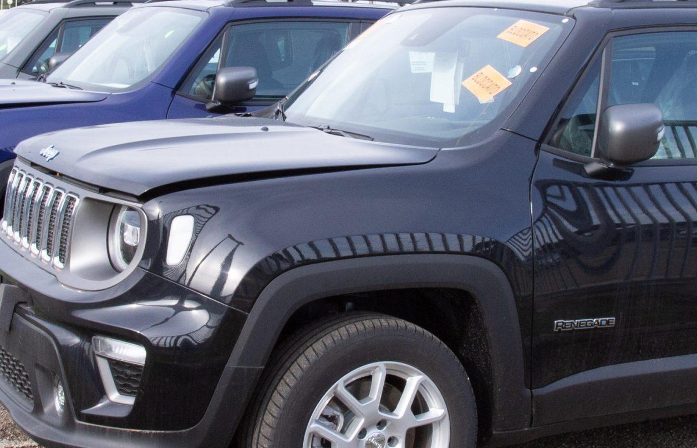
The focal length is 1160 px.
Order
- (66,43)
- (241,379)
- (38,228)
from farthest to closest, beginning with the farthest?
1. (66,43)
2. (38,228)
3. (241,379)

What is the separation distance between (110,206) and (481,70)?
4.69ft

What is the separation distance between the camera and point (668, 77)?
13.7 ft

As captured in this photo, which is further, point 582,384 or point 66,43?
point 66,43

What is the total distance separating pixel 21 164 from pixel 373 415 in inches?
71.1

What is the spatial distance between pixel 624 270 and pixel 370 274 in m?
0.96

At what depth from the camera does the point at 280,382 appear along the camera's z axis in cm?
340

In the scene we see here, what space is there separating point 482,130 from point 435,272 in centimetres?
60

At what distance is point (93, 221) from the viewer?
367cm

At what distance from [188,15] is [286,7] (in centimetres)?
62

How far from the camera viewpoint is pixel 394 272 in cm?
347

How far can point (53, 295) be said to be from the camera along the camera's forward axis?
3.55 meters

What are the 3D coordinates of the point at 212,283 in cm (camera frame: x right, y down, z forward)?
(-39, 17, 331)

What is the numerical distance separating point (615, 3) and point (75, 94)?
3.65 m

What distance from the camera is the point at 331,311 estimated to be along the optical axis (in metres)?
3.59

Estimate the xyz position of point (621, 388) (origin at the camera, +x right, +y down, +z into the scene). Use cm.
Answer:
(93, 56, 395)

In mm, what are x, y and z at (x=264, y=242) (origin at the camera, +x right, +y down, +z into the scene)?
(-242, 54, 3340)

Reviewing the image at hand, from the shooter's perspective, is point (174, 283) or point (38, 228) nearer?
point (174, 283)

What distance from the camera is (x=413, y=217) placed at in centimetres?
354

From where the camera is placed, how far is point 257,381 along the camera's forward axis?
11.1 feet

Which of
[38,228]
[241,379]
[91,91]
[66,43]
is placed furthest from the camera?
[66,43]

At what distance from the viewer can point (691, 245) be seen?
4.00 m

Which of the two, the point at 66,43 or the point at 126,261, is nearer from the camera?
the point at 126,261
